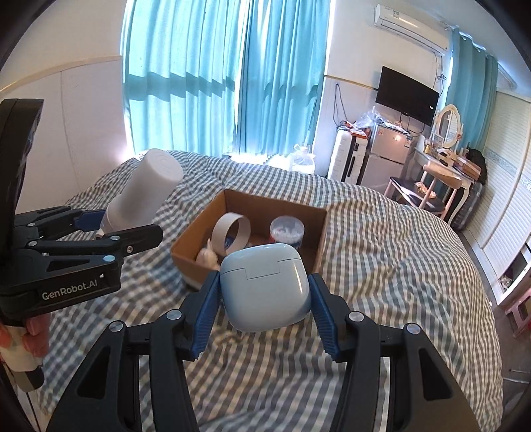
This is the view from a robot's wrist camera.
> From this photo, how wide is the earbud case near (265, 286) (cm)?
4.7 centimeters
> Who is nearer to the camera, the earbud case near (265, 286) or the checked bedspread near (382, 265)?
the earbud case
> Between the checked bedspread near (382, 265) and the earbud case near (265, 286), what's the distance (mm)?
380 millimeters
